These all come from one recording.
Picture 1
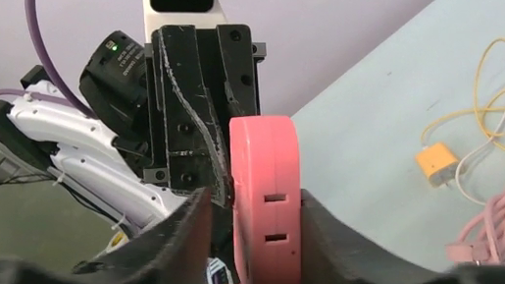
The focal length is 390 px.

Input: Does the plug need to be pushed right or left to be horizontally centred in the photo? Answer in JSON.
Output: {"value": "left"}
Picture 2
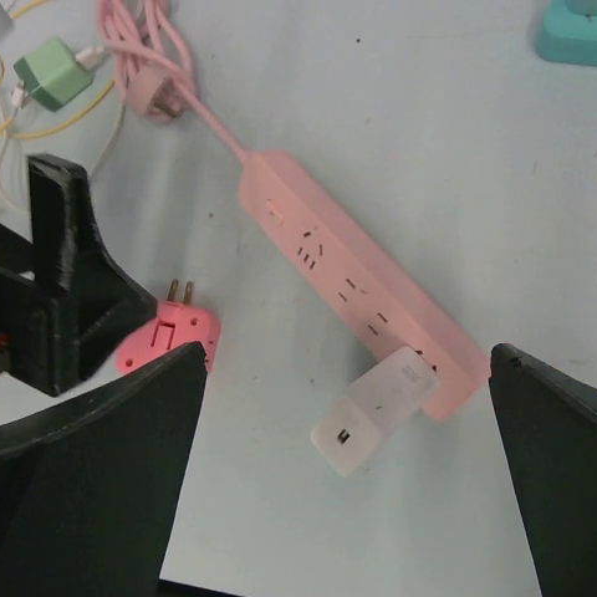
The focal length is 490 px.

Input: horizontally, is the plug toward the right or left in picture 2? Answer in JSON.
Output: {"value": "right"}
